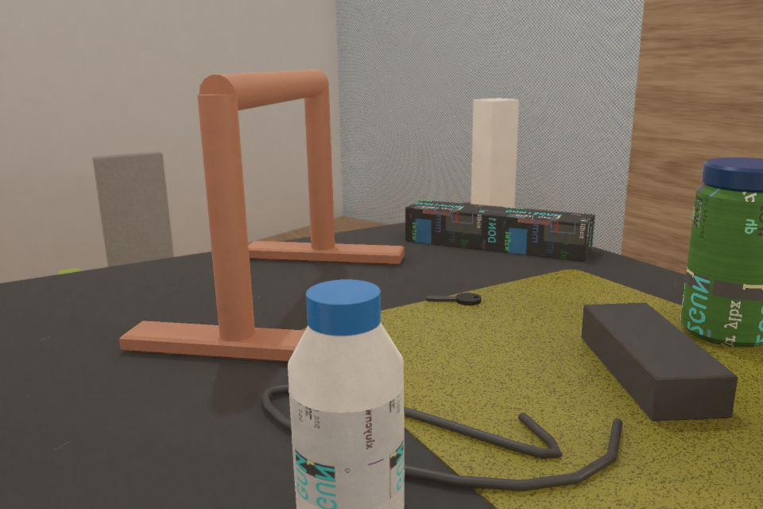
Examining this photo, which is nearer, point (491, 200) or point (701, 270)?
point (701, 270)

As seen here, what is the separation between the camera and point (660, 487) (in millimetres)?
299

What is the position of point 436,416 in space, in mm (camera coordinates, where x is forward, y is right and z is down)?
(353, 30, 88)

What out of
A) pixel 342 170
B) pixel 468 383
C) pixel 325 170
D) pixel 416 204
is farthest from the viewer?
pixel 342 170

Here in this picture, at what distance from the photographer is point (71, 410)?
0.38 metres

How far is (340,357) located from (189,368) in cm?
20.9

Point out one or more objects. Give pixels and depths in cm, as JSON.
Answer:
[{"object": "key", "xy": [458, 298], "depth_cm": 53.0}, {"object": "block", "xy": [658, 363], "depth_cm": 36.3}]

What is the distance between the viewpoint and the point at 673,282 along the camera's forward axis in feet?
1.88

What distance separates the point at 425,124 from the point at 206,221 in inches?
59.92

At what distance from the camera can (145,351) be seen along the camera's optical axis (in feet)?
1.46

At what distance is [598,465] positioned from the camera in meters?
0.31

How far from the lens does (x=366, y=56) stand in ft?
14.47

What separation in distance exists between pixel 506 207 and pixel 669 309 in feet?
0.74

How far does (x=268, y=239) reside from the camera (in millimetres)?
4274

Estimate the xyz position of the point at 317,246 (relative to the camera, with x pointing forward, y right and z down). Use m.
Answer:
(0.643, -0.063, -0.008)

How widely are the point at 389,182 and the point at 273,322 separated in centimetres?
407.6

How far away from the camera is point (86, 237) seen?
132.32 inches

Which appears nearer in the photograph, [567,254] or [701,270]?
[701,270]
